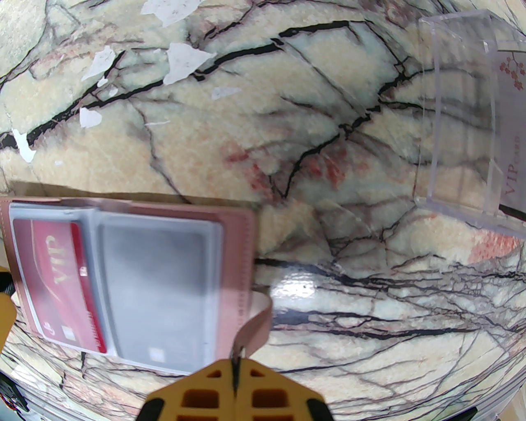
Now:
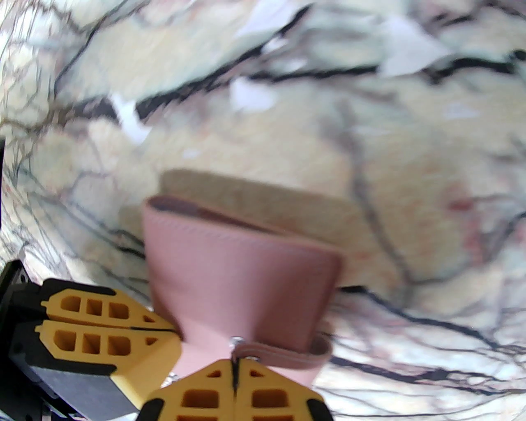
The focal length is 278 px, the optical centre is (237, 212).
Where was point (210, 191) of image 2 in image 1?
[71, 187]
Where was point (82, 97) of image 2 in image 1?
out of view
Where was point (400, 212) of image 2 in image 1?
[187, 173]
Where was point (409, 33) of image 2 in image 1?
[183, 52]
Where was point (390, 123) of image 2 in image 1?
[170, 115]
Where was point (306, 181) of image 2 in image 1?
[123, 166]
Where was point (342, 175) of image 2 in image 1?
[143, 157]
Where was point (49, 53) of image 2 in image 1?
out of view
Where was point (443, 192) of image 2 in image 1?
[217, 151]
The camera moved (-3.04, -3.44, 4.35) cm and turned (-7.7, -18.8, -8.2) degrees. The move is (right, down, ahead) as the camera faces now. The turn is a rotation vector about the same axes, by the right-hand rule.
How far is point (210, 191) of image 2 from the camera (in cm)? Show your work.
Match in image 1: (71, 187)
Lens distortion: too large to triangulate
Depth ≈ 10.4 cm
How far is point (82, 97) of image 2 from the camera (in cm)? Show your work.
Match in image 1: out of view, so can't triangulate
Depth ≈ 11.9 cm
